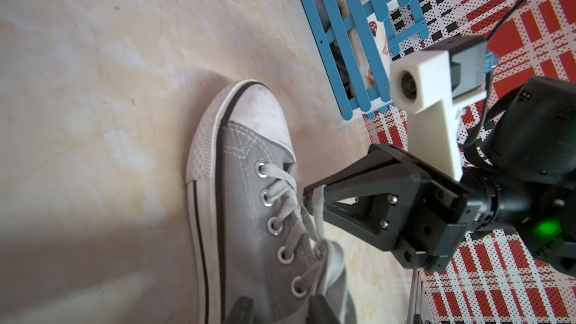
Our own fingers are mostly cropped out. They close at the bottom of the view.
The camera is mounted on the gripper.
Please estimate the fingertips' distance from the shoe. (Unit: metres) Use a full sentence.

The gap from the gripper tips to the shoe is around 0.024 m.

How far left/right must the TCP travel to sit in line with the blue-and-white crate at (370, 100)? (Unit: metres) Use a full sentence.

The left/right gap between the gripper fingers and the blue-and-white crate measures 0.178 m right.

What's the depth of the blue-and-white crate in this frame? (Unit: metres) Use a full sentence.

The distance from the camera to the blue-and-white crate is 0.440 m.

